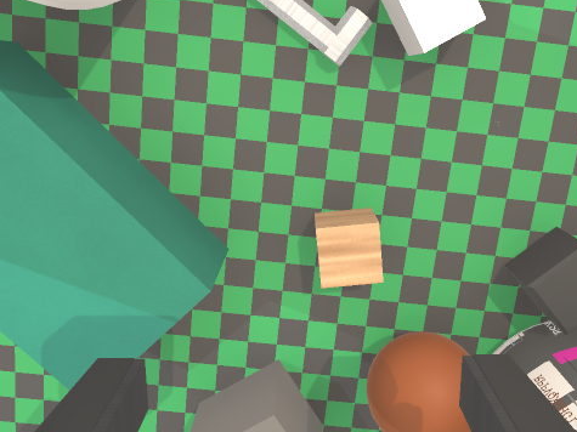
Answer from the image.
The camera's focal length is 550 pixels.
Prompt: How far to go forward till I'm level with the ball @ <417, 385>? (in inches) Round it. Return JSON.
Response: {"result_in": 2}

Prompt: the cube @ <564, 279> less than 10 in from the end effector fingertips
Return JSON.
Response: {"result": true}

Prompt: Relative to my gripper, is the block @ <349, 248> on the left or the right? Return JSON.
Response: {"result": "right"}

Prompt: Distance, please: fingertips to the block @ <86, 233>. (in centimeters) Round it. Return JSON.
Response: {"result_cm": 8}

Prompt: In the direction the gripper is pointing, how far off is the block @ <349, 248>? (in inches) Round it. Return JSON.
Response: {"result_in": 3}

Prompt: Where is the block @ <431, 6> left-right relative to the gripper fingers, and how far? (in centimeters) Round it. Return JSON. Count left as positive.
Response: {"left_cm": -4}

